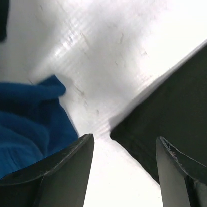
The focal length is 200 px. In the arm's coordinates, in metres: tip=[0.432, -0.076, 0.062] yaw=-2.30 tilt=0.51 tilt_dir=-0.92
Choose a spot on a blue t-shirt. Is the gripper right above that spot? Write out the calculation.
Blue t-shirt: at (11, 125)
Going straight down, the gripper lands at: (121, 116)
Gap right in the picture ≈ -0.072 m
Gap up in the picture ≈ 0.020 m, after correcting for the viewing angle (in raw pixels, the point is below the landing spot)
Picture right, in the arm's axes = (cos(yaw), sin(yaw)) = (cos(-2.30), sin(-2.30)) = (-0.666, -0.746)
Picture up, in the arm's axes = (-sin(yaw), cos(yaw)) = (0.746, -0.666)
Move = gap right × picture right + gap up × picture up = -0.072 × (-0.666, -0.746) + 0.020 × (0.746, -0.666) = (0.063, 0.040) m
Target = tip + move = (0.432, -0.076) + (0.063, 0.040) = (0.495, -0.036) m
Length of the move = √(0.063² + 0.040²) = 0.075 m
Lined up (within 0.02 m)? 0.075 ≥ 0.02, so no
